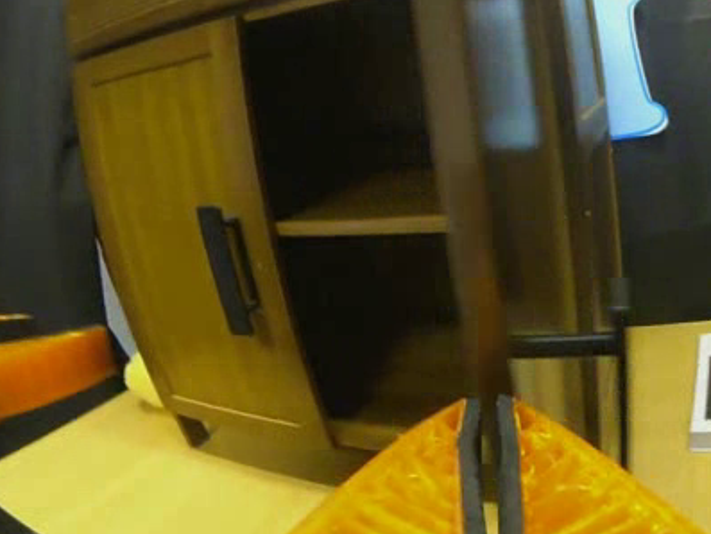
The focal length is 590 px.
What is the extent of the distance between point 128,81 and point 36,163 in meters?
0.781

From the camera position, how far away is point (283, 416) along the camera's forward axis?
64.8 centimetres

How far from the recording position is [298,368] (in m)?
0.599

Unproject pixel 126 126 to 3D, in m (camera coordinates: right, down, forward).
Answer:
(-0.256, -0.158, 0.576)

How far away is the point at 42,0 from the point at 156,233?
100.1 cm

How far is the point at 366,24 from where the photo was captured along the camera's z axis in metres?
0.733

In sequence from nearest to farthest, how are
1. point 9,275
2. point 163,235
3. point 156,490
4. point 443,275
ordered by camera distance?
point 163,235, point 156,490, point 443,275, point 9,275

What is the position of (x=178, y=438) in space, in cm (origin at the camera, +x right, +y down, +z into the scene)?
(-29.1, 31.5, 85.5)

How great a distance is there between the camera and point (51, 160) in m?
1.180

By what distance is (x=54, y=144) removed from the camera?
46.68 inches

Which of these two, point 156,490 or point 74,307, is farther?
point 74,307

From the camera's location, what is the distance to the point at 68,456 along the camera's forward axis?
0.815 metres

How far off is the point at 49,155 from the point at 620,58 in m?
1.221

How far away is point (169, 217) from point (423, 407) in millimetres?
373

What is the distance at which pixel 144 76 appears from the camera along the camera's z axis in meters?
0.539

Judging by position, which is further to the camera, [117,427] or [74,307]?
[74,307]

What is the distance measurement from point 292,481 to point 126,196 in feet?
1.455

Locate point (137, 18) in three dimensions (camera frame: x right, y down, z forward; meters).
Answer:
(-0.244, -0.274, 0.521)

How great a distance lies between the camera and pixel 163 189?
0.582 metres

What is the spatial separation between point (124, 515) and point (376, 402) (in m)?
0.395

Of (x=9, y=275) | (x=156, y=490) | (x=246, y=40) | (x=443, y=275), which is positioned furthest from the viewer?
(x=9, y=275)

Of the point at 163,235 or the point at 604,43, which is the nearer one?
the point at 163,235

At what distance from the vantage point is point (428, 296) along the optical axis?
894 millimetres
